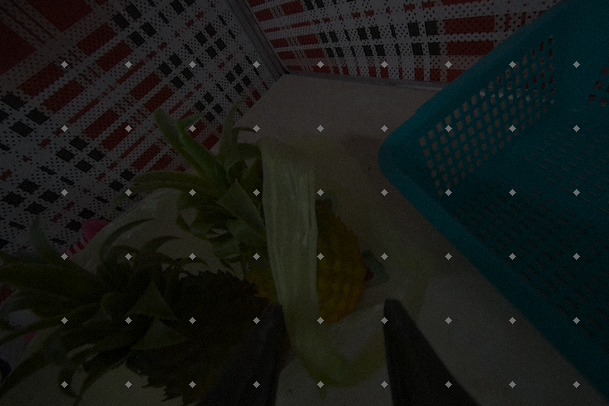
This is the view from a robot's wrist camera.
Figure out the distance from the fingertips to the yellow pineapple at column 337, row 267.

0.113 meters

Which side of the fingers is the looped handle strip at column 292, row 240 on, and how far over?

Left: 0.018 meters

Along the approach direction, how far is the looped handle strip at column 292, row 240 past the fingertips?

0.027 meters

